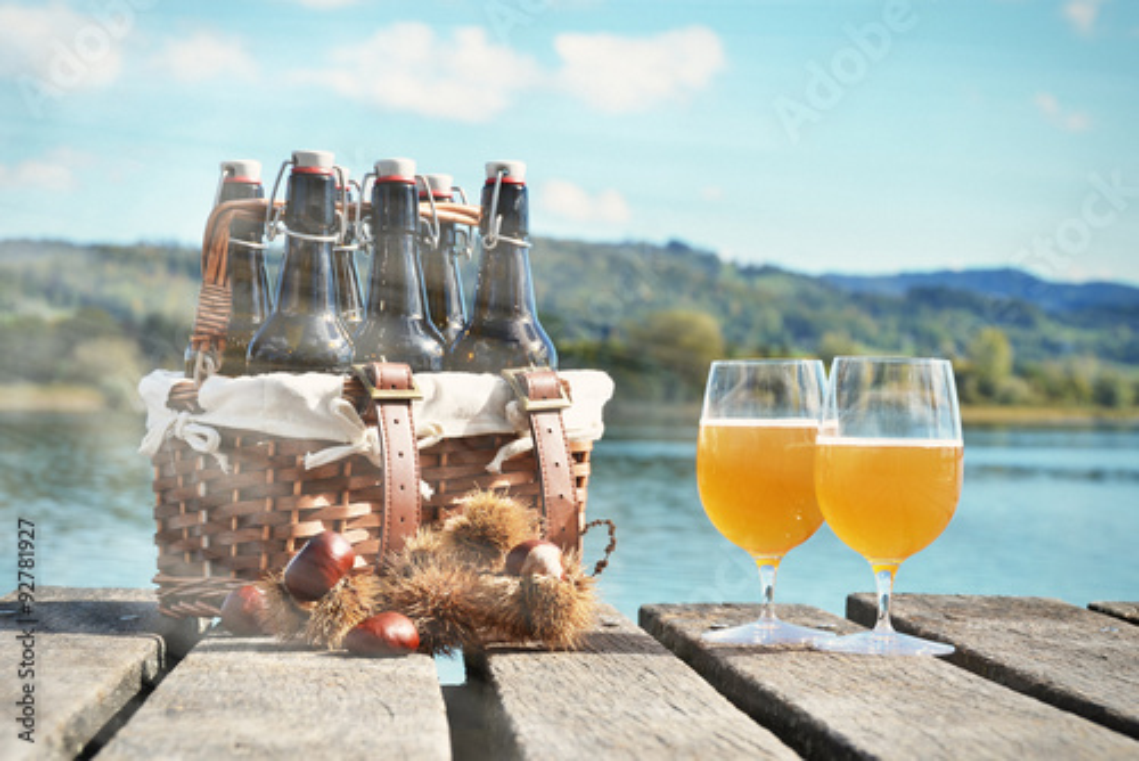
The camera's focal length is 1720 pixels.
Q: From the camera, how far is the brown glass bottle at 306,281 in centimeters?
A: approx. 110.9 cm
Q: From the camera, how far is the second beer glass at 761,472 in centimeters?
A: approx. 103.5 cm
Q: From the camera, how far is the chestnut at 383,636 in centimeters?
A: approx. 92.6 cm
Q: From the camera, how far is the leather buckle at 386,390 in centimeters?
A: approx. 102.9 cm
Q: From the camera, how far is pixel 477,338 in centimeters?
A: approx. 116.4 cm
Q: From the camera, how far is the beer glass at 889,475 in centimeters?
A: approx. 99.5 cm
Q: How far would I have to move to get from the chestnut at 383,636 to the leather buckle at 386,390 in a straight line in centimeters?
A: approx. 16.7 cm
